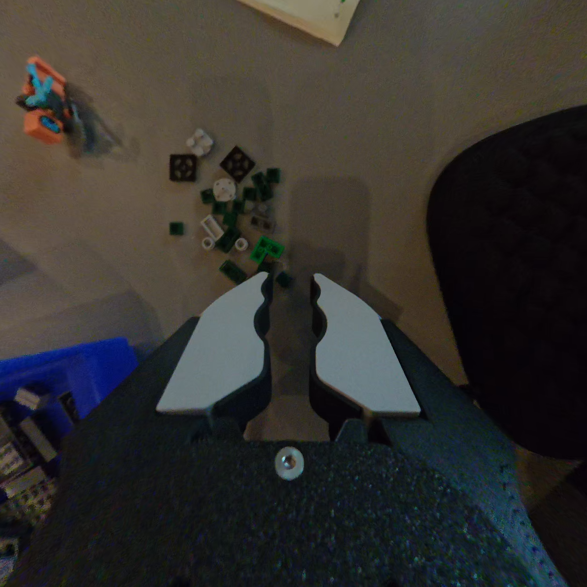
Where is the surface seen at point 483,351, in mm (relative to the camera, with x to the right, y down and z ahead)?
(105, 32, 136)

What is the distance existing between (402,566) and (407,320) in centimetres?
13.1

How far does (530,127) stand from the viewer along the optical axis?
0.131 meters

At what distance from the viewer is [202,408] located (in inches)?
2.46

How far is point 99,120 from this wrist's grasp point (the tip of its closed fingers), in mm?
164

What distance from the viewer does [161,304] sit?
0.541ft

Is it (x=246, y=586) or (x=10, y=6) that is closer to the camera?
(x=246, y=586)

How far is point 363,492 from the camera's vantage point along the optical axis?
45 millimetres

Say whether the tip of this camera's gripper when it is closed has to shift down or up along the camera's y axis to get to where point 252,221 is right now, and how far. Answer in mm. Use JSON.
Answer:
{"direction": "up", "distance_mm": 36}

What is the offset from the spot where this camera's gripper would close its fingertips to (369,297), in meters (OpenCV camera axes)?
(0.049, 0.011, 0.011)

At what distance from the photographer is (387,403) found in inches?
2.55

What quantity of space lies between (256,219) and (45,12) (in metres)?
0.194

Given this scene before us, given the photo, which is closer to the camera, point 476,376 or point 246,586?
point 246,586

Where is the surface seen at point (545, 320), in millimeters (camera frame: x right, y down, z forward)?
(133, 14, 130)

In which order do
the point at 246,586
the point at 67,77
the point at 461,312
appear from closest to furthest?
1. the point at 246,586
2. the point at 461,312
3. the point at 67,77

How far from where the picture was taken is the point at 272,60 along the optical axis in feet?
0.497

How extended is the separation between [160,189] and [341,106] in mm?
125

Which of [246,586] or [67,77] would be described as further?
[67,77]

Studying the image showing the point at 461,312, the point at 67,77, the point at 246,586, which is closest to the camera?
the point at 246,586

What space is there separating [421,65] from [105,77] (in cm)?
19.8

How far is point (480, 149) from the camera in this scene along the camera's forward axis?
134mm

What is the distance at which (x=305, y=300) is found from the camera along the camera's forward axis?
0.518ft

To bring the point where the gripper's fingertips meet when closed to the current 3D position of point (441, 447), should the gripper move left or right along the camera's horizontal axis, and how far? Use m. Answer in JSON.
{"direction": "right", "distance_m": 0.035}

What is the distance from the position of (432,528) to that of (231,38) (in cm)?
23.5

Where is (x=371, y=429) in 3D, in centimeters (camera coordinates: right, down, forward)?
(2.0, 3.5, 6.4)

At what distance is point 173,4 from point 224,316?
0.205 meters

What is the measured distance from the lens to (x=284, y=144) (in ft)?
0.505
